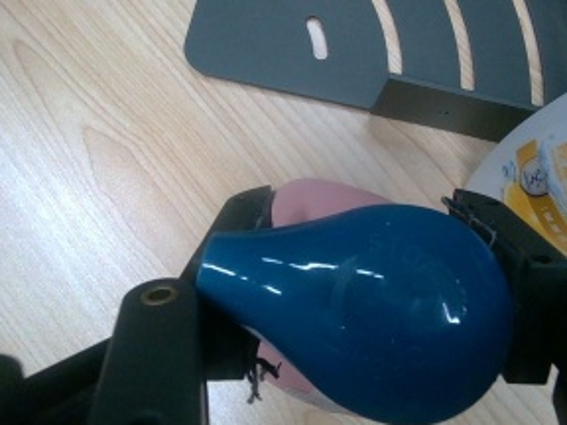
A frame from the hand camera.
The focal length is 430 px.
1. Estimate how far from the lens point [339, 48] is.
8.9 in from the camera.
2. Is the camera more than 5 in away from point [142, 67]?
Yes
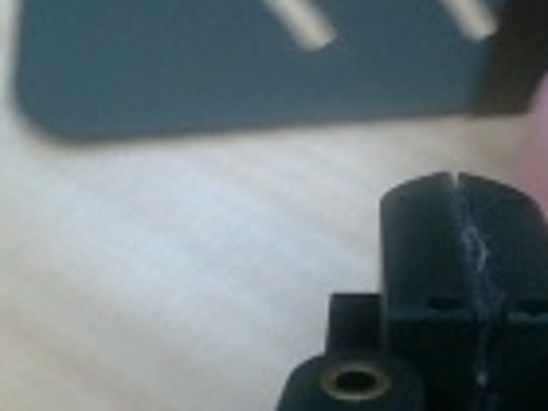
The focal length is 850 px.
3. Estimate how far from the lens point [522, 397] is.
3.0 in from the camera.
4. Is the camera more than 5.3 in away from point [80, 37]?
Yes
